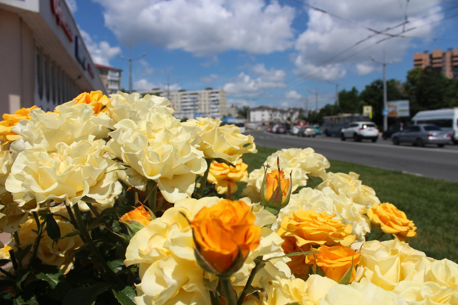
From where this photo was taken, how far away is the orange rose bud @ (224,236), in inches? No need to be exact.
12 in
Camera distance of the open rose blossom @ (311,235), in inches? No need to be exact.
14 in
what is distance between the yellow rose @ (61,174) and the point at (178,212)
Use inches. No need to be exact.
4 in
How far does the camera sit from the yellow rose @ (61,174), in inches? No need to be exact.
13 in
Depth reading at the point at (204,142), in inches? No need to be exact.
14 in
